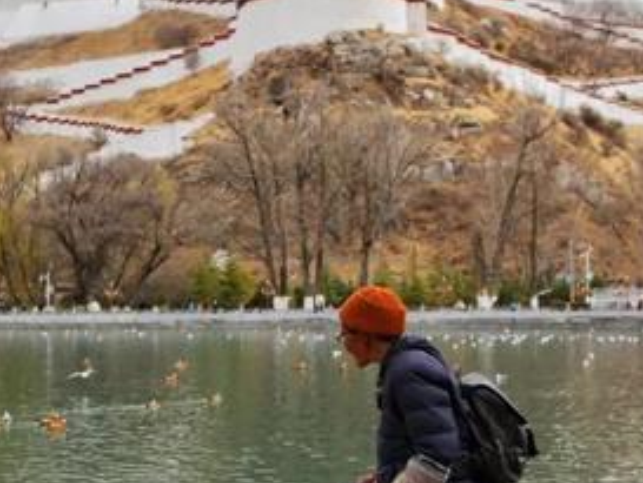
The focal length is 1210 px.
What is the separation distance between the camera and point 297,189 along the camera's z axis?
7355 centimetres

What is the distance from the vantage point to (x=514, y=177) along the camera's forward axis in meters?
76.4

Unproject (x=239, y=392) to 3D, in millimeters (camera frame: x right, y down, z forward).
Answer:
(-2021, 3698, 29468)

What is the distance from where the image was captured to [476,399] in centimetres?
452

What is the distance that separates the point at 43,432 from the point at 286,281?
179ft

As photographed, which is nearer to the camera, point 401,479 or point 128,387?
point 401,479

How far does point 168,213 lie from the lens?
7435 centimetres

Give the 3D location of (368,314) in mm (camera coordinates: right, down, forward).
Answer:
(176, 277, 4591)

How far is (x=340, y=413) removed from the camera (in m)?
24.9

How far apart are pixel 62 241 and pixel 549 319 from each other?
29.2m

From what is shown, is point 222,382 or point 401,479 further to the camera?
point 222,382

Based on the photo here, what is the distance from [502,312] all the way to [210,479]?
4803 cm

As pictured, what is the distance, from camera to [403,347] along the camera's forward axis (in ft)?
14.9

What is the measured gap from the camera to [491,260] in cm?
8062

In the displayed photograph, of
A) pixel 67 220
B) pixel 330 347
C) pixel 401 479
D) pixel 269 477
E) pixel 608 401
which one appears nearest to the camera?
pixel 401 479

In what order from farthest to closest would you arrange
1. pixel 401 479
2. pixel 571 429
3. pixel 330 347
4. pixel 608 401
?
pixel 330 347
pixel 608 401
pixel 571 429
pixel 401 479

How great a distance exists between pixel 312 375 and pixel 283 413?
852 centimetres

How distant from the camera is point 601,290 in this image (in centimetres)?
7846

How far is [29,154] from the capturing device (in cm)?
7862

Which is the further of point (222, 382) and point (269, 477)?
point (222, 382)

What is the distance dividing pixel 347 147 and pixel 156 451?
188ft

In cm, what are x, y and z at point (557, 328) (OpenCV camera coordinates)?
(1106, 415, 5810)

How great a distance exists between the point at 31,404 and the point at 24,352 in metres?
18.1
